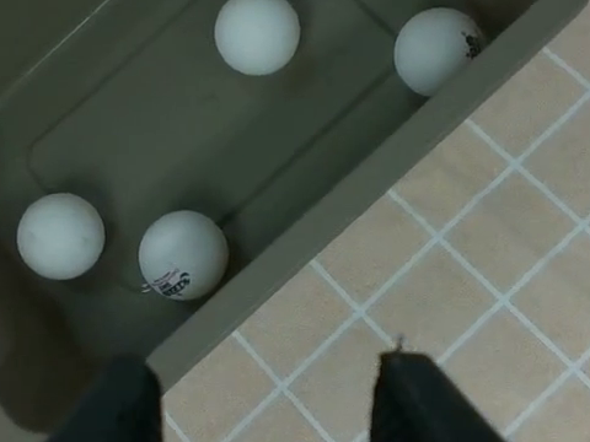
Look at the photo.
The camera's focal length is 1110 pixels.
Q: distance camera point x=248, y=34
(in millimeters)
A: 504 mm.
Q: Give the 3D distance separating point x=9, y=438 and point x=251, y=143. (in millimeters)
A: 183 mm.
Q: What is the distance between the camera and point x=251, y=143 in millimeters?
A: 526 mm.
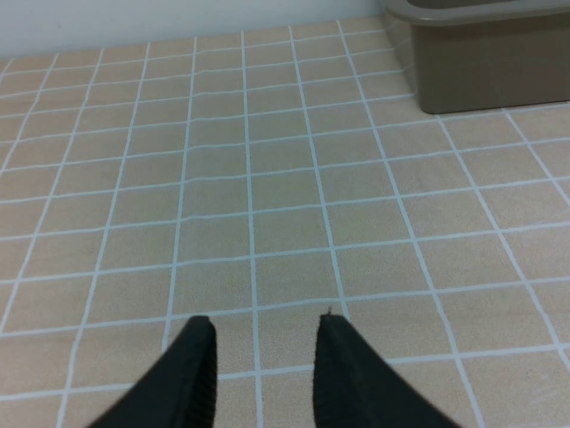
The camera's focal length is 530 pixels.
Q: distance camera point x=186, y=125
(in millimeters)
A: 416 mm.
Q: Give the 3D distance separating point x=472, y=344 and point x=343, y=250. (in millimeters)
A: 83 mm.
Q: What is the distance between the camera and point x=343, y=250 in millimeters?
A: 307 mm.
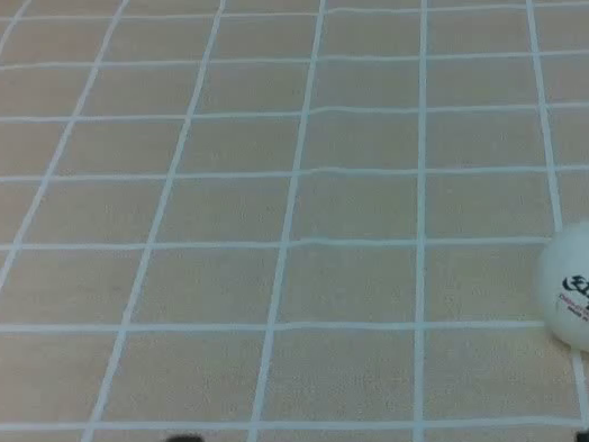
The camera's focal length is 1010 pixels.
Q: distance camera point x=266, y=253
(in millimeters)
A: 339 mm.
Q: Give the 3D distance separating point x=26, y=133 and point x=123, y=366. (in millimeters)
A: 140 mm.
Q: What is the distance between the camera and point x=504, y=28 in millimeters?
A: 431 mm.
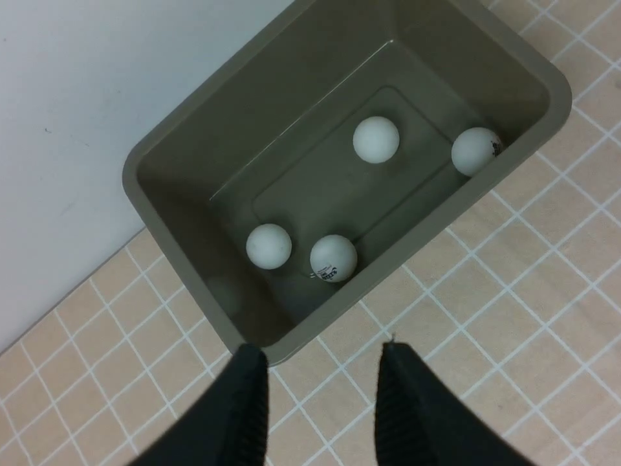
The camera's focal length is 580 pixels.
Q: distance camera point x=492, y=102
(in millimeters)
A: 487 mm.
Q: Give the 3D distance separating point x=492, y=102 and point x=89, y=438. (in millimeters)
A: 459 mm.
Q: What is the distance between the camera and point x=497, y=325 in millimeters?
A: 462 mm.
